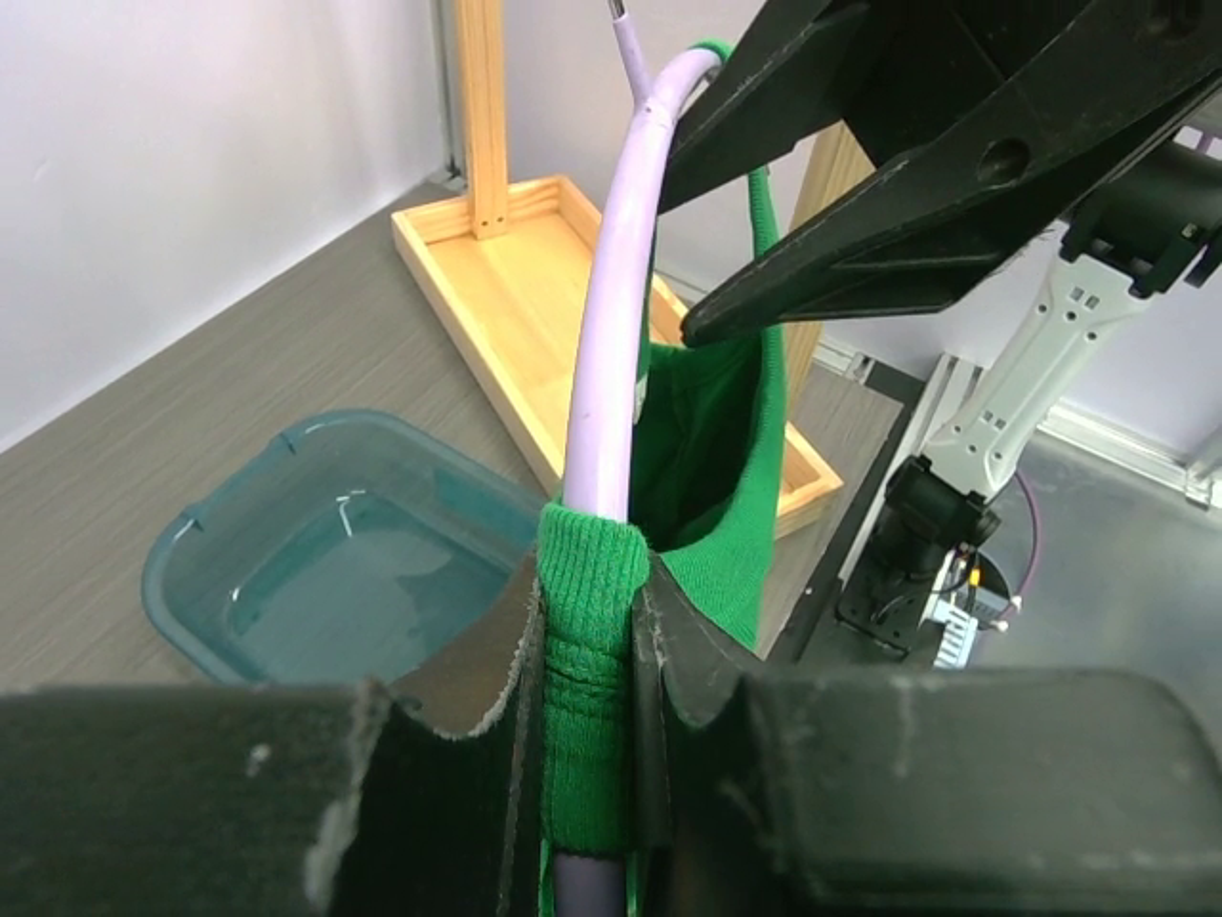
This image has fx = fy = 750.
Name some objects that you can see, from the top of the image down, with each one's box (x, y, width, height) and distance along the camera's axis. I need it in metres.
wooden rack: [393, 0, 449, 537]; 0.932 m
teal plastic bin: [141, 411, 403, 273]; 0.677 m

